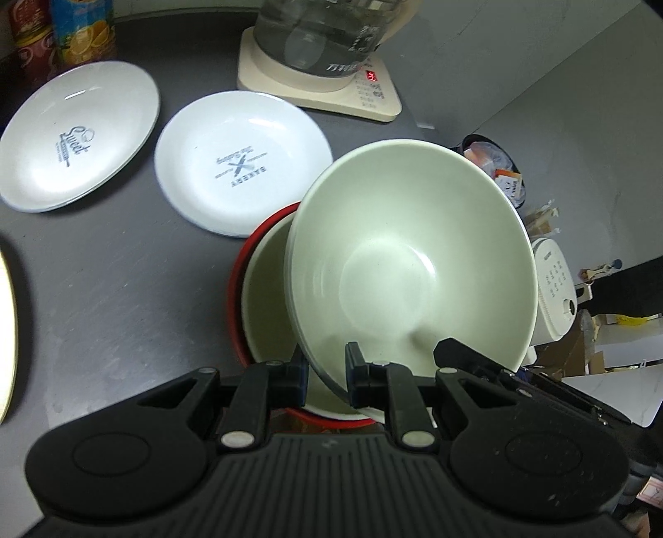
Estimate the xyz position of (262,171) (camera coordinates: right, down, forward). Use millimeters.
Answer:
(-65, -100, 284)

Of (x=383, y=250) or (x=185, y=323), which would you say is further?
(x=185, y=323)

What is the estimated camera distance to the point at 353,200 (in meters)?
0.161

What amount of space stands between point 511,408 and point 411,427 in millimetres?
28

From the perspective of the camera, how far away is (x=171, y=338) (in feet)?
0.730

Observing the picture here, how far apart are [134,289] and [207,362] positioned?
8.7 cm

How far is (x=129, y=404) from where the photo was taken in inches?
2.48

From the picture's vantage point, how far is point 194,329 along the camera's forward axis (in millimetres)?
232

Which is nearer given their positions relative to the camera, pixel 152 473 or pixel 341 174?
pixel 152 473

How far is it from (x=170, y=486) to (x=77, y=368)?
232 mm

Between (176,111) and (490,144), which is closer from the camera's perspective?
(176,111)

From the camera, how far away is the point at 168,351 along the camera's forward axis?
8.62 inches

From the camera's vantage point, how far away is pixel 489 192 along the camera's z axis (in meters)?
0.153

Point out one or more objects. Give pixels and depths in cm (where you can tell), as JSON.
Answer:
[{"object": "glass kettle", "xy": [327, 35]}, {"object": "juice bottle", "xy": [84, 30]}, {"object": "red can", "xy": [32, 45]}, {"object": "red-rimmed bowl", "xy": [265, 289], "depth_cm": 17.8}, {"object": "grey bench", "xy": [103, 289], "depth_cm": 20.8}, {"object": "pale green bowl", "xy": [408, 265], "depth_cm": 19.4}]

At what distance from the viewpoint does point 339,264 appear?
0.178 meters

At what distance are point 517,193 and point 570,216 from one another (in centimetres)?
18.7

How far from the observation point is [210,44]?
1.027ft

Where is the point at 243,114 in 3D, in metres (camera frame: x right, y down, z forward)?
(-0.089, -0.165, 0.280)
